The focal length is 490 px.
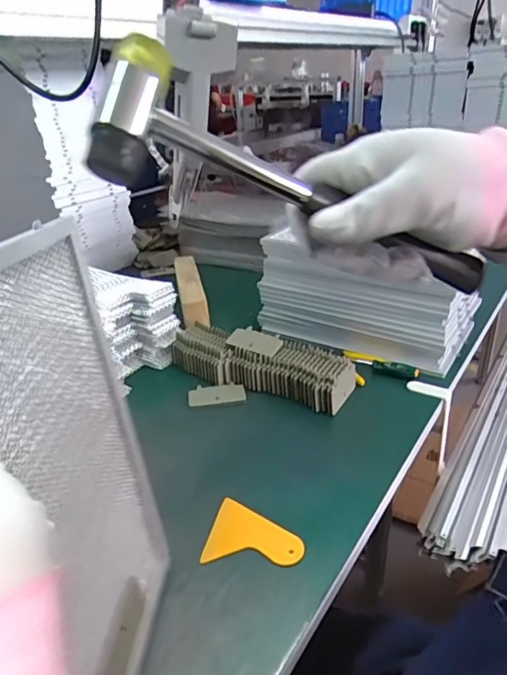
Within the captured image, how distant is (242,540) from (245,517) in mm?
28

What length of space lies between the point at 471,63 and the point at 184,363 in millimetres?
953

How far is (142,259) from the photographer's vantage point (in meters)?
1.28

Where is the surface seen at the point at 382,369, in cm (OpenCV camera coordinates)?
(20.3, 5.0, 77.3)

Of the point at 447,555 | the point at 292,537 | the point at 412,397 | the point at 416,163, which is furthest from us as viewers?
the point at 412,397

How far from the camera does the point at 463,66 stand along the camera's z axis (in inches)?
44.33

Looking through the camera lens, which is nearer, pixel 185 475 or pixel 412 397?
pixel 185 475

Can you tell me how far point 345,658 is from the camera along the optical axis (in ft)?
1.72

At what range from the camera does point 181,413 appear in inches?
28.23

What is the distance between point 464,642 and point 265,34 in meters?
1.37

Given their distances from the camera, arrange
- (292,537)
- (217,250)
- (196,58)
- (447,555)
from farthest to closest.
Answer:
(217,250) → (447,555) → (292,537) → (196,58)

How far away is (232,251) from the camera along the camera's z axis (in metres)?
1.21

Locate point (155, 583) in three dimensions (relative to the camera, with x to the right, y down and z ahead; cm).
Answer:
(-8.9, 22.5, 44.9)

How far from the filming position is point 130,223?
124.0cm

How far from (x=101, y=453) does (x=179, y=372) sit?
0.42 metres

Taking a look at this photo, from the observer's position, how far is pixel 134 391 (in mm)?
771

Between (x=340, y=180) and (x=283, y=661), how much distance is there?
386 mm

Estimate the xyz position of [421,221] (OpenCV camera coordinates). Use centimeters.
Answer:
(7.9, -5.5, 23.2)

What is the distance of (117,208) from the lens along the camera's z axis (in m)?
1.21

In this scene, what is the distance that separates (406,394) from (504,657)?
53.3cm

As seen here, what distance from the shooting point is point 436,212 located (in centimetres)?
22.8

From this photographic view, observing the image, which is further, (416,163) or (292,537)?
(292,537)

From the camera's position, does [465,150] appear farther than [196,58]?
No
